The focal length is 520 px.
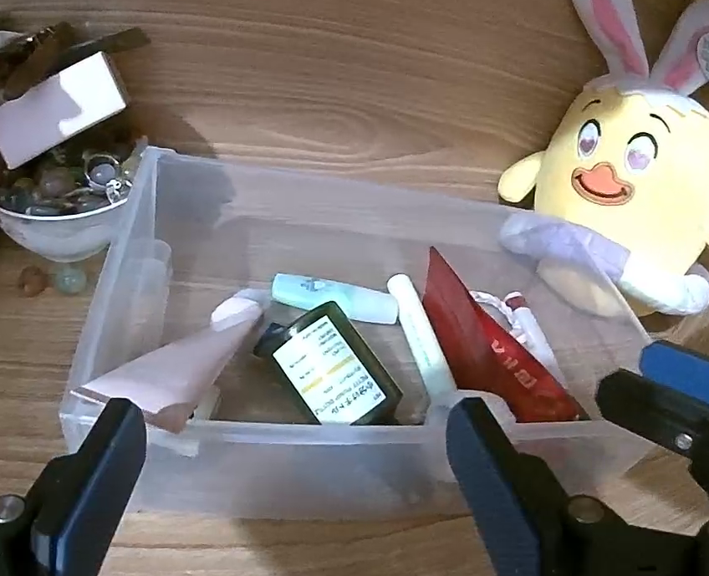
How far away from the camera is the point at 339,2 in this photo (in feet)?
0.96

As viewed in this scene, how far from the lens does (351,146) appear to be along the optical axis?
1.209ft

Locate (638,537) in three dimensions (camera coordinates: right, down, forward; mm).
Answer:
(47, 40, 67)

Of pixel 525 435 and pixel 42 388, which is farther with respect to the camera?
pixel 42 388

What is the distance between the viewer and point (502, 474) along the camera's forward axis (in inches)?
3.40

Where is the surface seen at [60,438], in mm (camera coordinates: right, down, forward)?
(-127, 68, 192)

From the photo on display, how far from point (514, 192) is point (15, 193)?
0.36 metres

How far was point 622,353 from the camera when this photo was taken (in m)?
0.25

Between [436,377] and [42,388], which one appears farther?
[436,377]

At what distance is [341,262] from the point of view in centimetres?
31.1

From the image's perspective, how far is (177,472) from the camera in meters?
0.15

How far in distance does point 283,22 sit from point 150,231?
0.16 meters

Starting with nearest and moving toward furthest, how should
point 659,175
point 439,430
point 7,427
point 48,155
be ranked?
point 439,430 → point 7,427 → point 48,155 → point 659,175

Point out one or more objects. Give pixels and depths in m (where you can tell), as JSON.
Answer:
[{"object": "dark green bottle", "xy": [328, 365], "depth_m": 0.204}, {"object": "pink tube", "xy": [173, 374], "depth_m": 0.149}, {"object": "clear plastic bin", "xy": [298, 470]}, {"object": "mint tube", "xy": [336, 298]}, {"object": "red packet", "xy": [491, 357], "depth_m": 0.236}]

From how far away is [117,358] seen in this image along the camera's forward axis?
0.17 meters

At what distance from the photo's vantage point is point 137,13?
0.26m

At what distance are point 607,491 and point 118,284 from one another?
27.1cm

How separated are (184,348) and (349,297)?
0.13 meters
